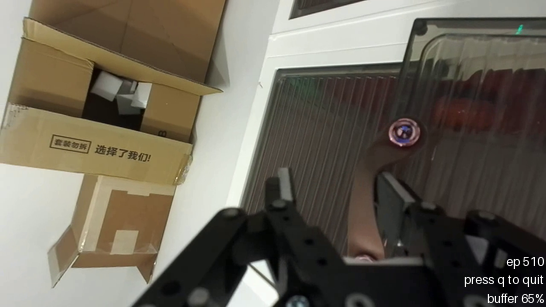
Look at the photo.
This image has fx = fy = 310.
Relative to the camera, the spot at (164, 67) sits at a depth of 40 inches.
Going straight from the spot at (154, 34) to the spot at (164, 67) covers 4 inches.
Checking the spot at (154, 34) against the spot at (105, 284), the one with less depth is the spot at (154, 34).
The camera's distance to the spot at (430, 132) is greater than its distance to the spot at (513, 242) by 4 inches.
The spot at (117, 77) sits 42 inches from the camera.
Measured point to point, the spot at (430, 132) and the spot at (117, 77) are 44 inches apart.
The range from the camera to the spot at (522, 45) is 7 inches.
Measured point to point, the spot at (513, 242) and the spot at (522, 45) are 5 inches apart.
